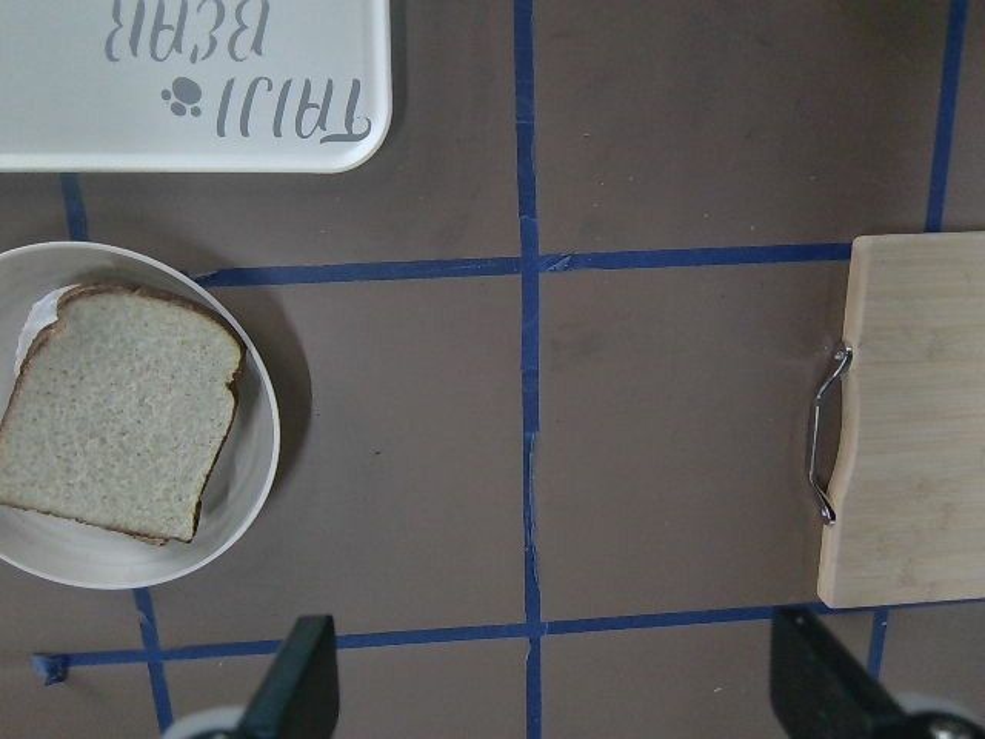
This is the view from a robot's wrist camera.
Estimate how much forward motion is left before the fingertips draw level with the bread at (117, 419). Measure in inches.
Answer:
8.5
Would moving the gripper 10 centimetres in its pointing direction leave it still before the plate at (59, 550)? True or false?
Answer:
true
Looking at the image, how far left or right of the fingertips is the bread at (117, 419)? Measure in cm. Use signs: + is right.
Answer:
-21.1
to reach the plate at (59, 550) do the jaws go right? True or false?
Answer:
false
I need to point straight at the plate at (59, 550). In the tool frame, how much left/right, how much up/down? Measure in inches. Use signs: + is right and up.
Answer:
(-10.6, -3.0)
